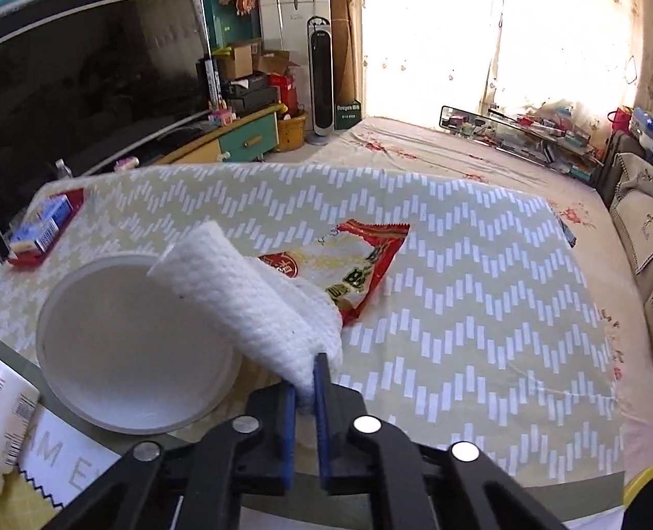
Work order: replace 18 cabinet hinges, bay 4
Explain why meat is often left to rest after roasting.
Resting lets the juices settle back through the meat so it stays moist when cut.
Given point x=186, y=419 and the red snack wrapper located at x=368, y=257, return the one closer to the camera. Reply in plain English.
The nearer to the camera, of point x=186, y=419 and the red snack wrapper located at x=368, y=257, is point x=186, y=419.
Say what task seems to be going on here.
Moving a white cloth with a gripper
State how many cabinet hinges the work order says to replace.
18 hinges
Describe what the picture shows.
A black gripper holds a white textured cloth over a table with a patterned cover, a white bowl and a snack packet, with a TV screen, a bed and bright curtained windows behind.
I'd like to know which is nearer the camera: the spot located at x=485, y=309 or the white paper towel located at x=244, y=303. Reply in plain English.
Comparing the spot located at x=485, y=309 and the white paper towel located at x=244, y=303, the smaller distance from the camera belongs to the white paper towel.
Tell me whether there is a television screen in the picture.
Yes, there is.
